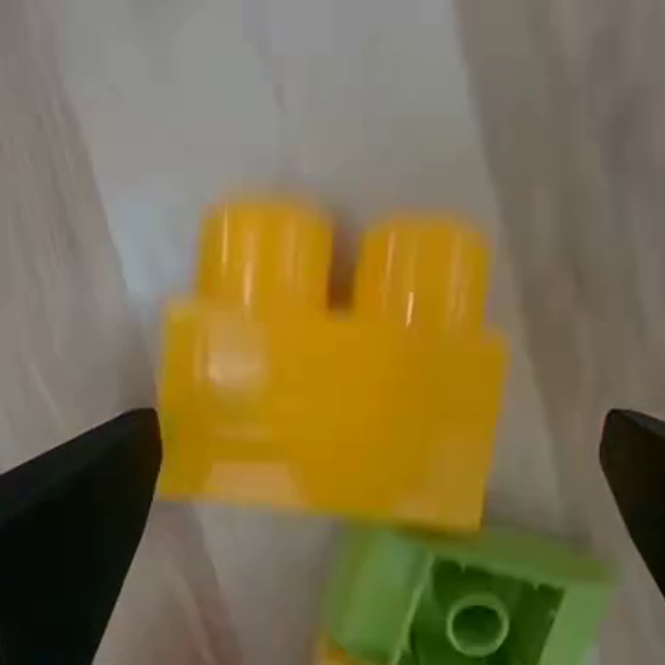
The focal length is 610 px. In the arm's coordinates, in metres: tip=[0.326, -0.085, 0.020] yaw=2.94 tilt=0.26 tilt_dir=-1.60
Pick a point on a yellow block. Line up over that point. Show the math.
Yellow block: pixel (332, 393)
Going straight down, the gripper lands at: (391, 440)
Gap right in the picture ≈ -0.011 m
Gap up in the picture ≈ 0.009 m
Picture right, in the arm's axes = (cos(yaw), sin(yaw)) = (cos(2.94), sin(2.94)) = (-0.980, 0.200)
Picture up, in the arm's axes = (-sin(yaw), cos(yaw)) = (-0.200, -0.980)
Move = gap right * picture right + gap up * picture up = -0.011 * (-0.980, 0.200) + 0.009 * (-0.200, -0.980) = (0.009, -0.011) m
Target = tip + move = (0.326, -0.085) + (0.009, -0.011) = (0.335, -0.096) m
Length of the move = sqrt(0.009^2 + (-0.011)^2) = 0.014 m
Lined up before moving (within 0.02 m)? 0.014 < 0.02, so yes
